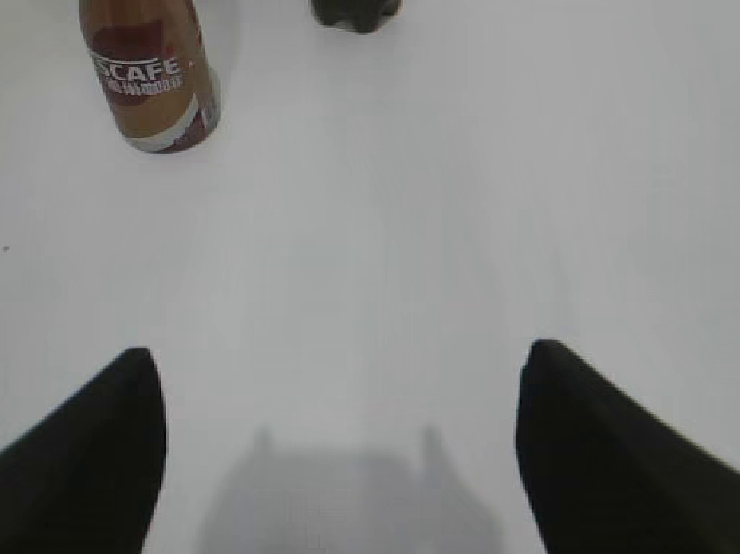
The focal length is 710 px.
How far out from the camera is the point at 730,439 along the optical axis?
0.270m

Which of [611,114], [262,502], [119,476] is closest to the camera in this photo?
[119,476]

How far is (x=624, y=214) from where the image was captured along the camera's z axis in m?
0.331

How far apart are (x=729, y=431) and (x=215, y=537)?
19.1 cm

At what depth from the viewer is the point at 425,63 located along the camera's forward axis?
1.301ft

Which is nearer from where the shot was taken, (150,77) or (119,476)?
(119,476)

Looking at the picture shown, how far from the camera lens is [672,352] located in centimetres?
29.1

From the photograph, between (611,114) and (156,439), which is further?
(611,114)

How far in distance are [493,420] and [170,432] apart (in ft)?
0.403

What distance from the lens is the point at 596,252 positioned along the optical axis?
31.9cm

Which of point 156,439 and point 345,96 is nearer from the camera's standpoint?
point 156,439

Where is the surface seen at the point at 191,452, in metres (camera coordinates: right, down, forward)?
(-0.067, 0.066, 0.270)

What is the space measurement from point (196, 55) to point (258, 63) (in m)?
0.074

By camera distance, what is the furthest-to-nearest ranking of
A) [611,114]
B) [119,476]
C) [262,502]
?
[611,114] → [262,502] → [119,476]

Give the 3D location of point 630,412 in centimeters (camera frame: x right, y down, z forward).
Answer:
(3.4, 1.8, 9.5)

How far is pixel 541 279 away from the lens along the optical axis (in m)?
0.311

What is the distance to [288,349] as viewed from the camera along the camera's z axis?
29.4cm

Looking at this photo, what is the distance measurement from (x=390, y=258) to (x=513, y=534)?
0.125 metres

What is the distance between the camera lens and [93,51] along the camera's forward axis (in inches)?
12.32

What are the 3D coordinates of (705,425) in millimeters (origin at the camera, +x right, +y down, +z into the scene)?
(125, 55, 273)

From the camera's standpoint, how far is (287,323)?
30.1 centimetres

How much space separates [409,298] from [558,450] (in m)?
0.204

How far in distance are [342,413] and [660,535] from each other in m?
0.208
